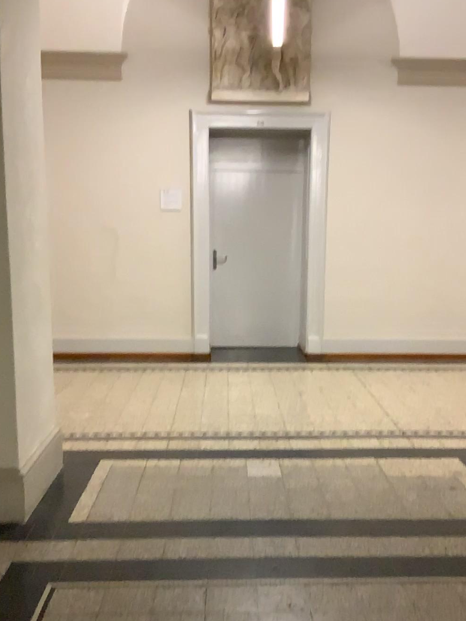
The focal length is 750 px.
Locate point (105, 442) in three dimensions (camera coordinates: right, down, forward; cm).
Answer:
(-81, 84, 478)

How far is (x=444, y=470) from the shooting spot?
424 cm

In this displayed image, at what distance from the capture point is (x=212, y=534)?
3431 mm

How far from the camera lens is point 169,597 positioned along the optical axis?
289 centimetres

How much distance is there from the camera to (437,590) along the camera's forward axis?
2.92 meters

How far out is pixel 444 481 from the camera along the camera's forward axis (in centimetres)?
407

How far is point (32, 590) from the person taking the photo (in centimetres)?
296

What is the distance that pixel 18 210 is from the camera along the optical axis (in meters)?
3.58

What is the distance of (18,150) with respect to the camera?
354 centimetres

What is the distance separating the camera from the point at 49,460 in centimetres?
433

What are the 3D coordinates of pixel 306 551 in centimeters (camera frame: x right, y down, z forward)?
(32, 106, 324)

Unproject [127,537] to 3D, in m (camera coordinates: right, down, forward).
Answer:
(-0.48, 1.04, 3.41)
